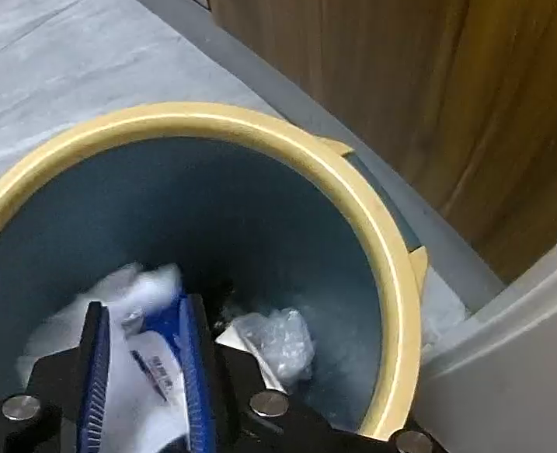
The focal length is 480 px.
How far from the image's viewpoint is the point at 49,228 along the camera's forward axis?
28.5cm

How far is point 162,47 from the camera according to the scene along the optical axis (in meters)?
0.664

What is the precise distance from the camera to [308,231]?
0.974ft

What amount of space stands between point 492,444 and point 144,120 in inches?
13.42

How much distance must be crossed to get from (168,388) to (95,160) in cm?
19.8

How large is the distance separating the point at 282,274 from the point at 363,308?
0.129m

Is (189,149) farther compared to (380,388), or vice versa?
(189,149)

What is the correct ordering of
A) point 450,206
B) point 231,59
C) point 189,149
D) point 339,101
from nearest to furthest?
point 189,149, point 450,206, point 339,101, point 231,59

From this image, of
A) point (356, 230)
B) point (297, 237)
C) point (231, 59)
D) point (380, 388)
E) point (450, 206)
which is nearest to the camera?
point (380, 388)

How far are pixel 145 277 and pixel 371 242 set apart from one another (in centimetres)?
20.4

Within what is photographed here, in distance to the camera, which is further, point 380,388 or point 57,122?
point 57,122

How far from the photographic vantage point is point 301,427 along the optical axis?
0.259 feet

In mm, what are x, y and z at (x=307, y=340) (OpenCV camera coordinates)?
(28, 98, 409)

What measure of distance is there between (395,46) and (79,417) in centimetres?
33.2

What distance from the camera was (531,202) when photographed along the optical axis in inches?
12.42

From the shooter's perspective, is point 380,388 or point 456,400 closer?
point 380,388

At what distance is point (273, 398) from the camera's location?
0.279ft

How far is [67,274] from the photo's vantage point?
1.058 ft

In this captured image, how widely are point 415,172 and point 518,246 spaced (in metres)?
0.117

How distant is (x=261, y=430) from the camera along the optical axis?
7.9 cm

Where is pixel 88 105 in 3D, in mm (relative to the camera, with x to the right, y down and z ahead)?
(-262, -172, 619)

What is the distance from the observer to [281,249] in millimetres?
346

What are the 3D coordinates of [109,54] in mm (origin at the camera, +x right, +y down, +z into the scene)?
(-248, -263, 662)
